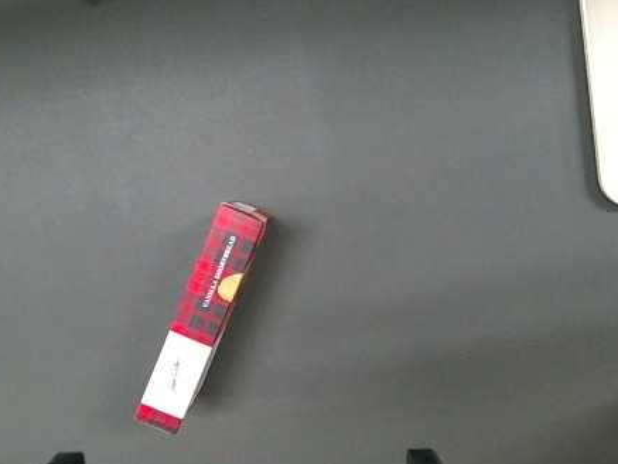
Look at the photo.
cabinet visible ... no
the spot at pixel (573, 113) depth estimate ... 0.548 m
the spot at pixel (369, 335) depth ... 0.560 m
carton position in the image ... (201, 316)
